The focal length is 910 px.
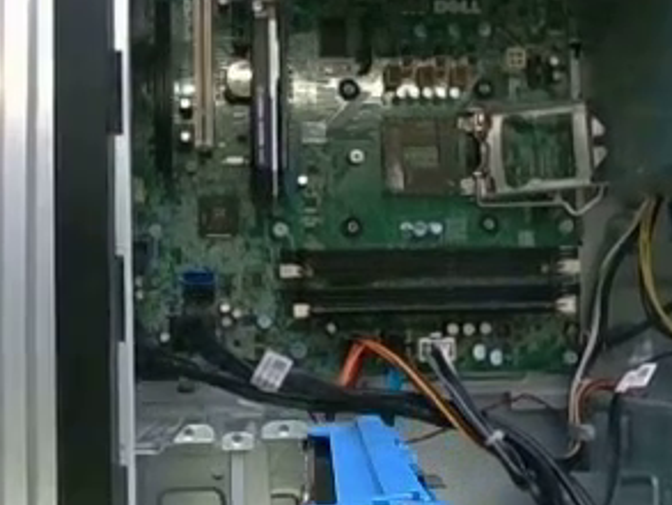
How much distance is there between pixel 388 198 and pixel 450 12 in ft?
0.361

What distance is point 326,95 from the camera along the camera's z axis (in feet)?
1.639

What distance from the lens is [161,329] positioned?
47.3 centimetres

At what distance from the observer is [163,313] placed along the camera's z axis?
476 mm

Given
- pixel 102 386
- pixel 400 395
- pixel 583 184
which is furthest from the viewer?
pixel 583 184

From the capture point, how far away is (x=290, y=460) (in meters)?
0.494

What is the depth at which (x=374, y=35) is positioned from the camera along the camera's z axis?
19.89 inches

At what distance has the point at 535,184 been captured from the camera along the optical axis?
1.604ft

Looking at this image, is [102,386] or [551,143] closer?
[102,386]

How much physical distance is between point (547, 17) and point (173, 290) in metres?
0.256

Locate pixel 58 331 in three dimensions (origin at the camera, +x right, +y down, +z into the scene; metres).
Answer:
(-0.098, 0.028, 0.319)

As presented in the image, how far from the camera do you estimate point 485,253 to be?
0.492 m

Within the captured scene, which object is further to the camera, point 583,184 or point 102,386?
point 583,184

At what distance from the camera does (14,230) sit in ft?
1.622

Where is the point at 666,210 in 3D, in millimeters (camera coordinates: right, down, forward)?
(188, -24, 520)

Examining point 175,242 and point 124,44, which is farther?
point 175,242

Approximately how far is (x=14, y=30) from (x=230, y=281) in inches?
7.32

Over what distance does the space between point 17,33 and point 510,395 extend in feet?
1.111

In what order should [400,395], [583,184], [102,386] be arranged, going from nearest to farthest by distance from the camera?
1. [102,386]
2. [400,395]
3. [583,184]

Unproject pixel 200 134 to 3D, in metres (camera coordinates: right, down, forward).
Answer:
(-0.071, -0.061, 0.477)

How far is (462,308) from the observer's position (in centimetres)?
48.3

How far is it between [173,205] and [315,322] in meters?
0.098

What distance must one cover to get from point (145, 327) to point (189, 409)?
1.93 inches
